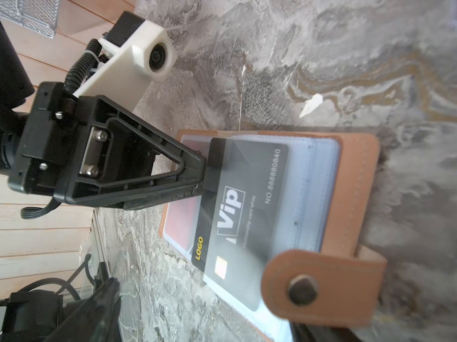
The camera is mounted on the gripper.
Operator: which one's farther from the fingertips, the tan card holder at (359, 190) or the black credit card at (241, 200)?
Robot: tan card holder
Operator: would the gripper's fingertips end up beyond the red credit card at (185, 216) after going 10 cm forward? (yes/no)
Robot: yes
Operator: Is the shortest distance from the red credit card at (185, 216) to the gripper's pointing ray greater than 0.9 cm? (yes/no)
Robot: yes
